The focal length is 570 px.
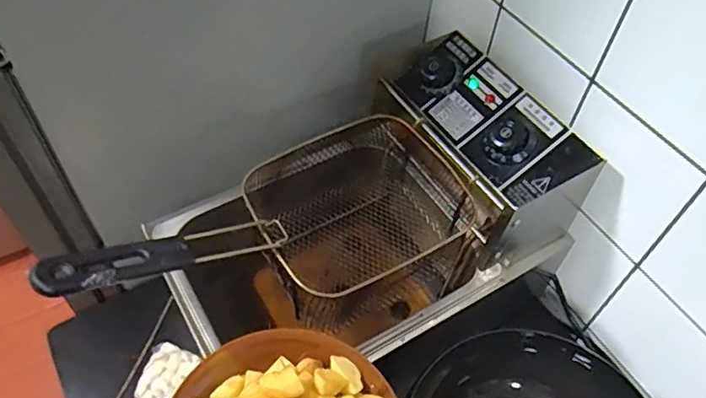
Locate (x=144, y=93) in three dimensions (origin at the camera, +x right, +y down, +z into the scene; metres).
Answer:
(-0.248, -0.126, 0.679)

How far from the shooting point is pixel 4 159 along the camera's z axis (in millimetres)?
605

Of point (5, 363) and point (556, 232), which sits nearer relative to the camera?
point (556, 232)

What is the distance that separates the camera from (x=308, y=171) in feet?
2.40

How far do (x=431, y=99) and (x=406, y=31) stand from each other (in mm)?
145

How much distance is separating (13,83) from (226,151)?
0.28 metres

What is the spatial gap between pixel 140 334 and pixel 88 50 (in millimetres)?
365

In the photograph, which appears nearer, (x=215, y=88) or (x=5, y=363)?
(x=215, y=88)

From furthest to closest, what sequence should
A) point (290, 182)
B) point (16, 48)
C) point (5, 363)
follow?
point (5, 363) → point (290, 182) → point (16, 48)

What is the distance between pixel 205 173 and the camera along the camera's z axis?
0.78 meters

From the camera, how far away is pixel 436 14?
2.555ft

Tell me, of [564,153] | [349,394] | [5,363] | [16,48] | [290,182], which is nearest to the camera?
[349,394]

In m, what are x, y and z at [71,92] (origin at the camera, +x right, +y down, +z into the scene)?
(-0.303, -0.114, 0.611)

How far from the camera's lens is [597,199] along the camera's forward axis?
62.4 cm

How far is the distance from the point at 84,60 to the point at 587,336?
27.01 inches

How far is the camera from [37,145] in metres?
0.62

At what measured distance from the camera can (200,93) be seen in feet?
2.38

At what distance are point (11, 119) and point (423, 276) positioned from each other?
47.1 centimetres

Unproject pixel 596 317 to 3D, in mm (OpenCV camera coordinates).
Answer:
(313, 152, 731)

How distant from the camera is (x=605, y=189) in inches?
24.22

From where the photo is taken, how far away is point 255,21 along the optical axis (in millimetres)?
709

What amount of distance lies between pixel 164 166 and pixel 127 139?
0.06 metres

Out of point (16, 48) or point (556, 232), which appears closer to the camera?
point (16, 48)
